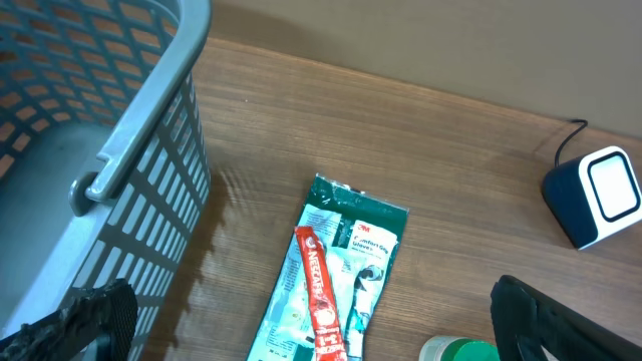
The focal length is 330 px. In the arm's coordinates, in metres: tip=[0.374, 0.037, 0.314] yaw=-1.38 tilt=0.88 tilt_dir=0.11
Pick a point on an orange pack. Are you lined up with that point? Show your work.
Orange pack: pixel (328, 340)
Spot straight below the gripper: (294, 317)
Offset right in the picture ~ 0.037 m
Offset up in the picture ~ -0.023 m
Picture right, in the arm's axes = (cos(yaw), sin(yaw)) = (cos(-1.38), sin(-1.38)) = (0.190, -0.982)
Picture up, in the arm's axes = (-sin(yaw), cos(yaw)) = (0.982, 0.190)
Move = offset right * picture right + offset up * picture up = 0.037 * (0.190, -0.982) + (-0.023) * (0.982, 0.190) = (-0.016, -0.041) m
Goal = tip + move = (0.374, 0.037) + (-0.016, -0.041) = (0.358, -0.004) m
Distance to move = sqrt((-0.016)**2 + (-0.041)**2) = 0.044 m
Lined up (within 0.02 m)? 0.044 >= 0.02, so no
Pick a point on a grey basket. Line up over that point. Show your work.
Grey basket: pixel (105, 169)
Spot straight below the gripper: (294, 317)
Offset right in the picture ~ -0.100 m
Offset up in the picture ~ 0.061 m
Picture right, in the arm's axes = (cos(yaw), sin(yaw)) = (cos(-1.38), sin(-1.38)) = (0.190, -0.982)
Picture up, in the arm's axes = (-sin(yaw), cos(yaw)) = (0.982, 0.190)
Move = offset right * picture right + offset up * picture up = -0.100 * (0.190, -0.982) + 0.061 * (0.982, 0.190) = (0.041, 0.110) m
Goal = tip + move = (0.374, 0.037) + (0.041, 0.110) = (0.415, 0.147) m
Distance to move = sqrt(0.041**2 + 0.110**2) = 0.117 m
Lined up before moving (within 0.02 m)? 0.117 >= 0.02, so no
